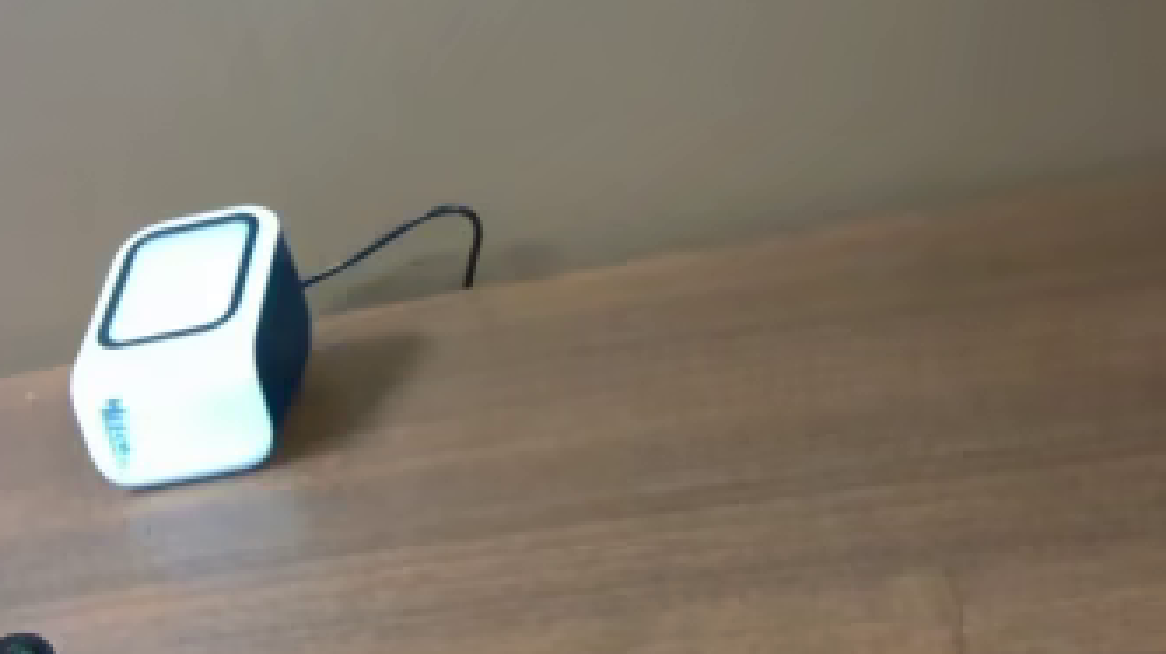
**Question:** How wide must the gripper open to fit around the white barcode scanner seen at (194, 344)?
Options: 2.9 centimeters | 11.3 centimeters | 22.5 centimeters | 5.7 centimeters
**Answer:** 11.3 centimeters

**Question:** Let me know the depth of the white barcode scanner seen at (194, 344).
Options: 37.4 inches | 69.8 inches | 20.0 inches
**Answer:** 20.0 inches

